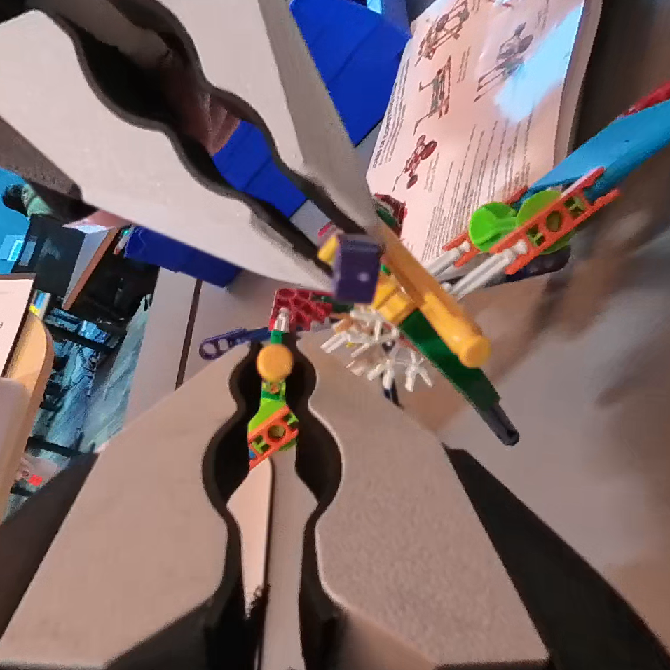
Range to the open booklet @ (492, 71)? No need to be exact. It's roughly 318 millimetres from the lens.
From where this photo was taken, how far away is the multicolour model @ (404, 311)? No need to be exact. Its depth is about 120 millimetres.
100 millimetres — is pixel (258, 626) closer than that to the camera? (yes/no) no
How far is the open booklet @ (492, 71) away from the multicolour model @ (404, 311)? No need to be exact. 244 millimetres
